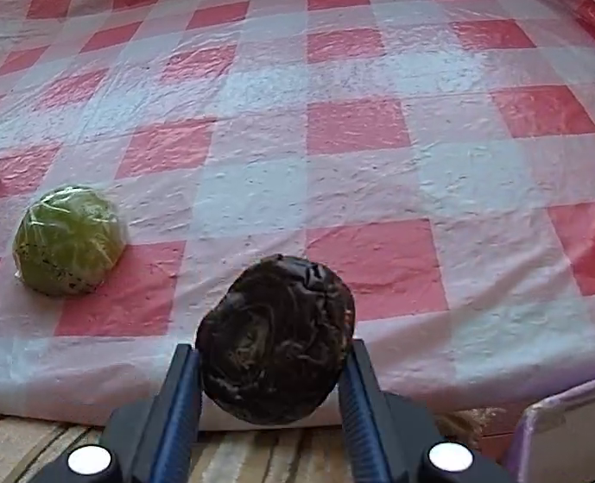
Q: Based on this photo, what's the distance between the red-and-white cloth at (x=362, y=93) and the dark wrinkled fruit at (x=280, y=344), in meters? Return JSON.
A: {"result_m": 0.246}
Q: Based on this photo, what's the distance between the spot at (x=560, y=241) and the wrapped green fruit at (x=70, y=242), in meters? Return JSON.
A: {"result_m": 0.220}
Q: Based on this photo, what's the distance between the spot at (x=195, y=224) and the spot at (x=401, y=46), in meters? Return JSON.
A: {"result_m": 0.213}
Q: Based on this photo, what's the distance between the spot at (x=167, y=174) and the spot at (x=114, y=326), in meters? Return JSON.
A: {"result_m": 0.103}
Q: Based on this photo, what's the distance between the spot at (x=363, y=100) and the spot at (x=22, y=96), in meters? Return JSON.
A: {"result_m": 0.310}
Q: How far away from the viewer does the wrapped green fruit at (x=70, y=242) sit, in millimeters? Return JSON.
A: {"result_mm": 228}
